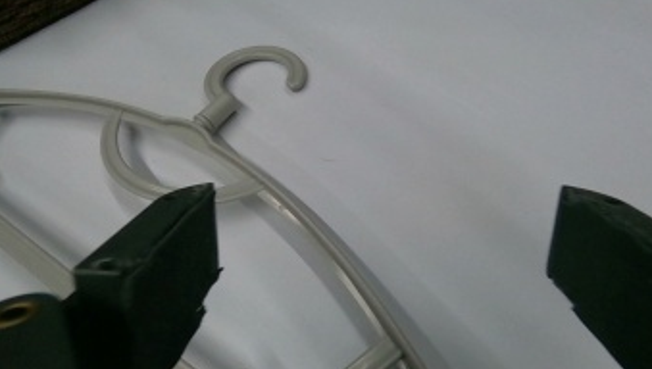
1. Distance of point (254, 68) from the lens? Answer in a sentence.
I'd estimate 28.2 cm.
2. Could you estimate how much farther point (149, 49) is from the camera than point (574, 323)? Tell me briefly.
Something like 14.4 cm.
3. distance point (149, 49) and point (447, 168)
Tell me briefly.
About 23.5 cm.
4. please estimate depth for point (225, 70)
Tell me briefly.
Close to 28.1 cm.
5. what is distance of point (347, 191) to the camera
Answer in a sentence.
Point (347, 191) sits about 22.0 cm away.
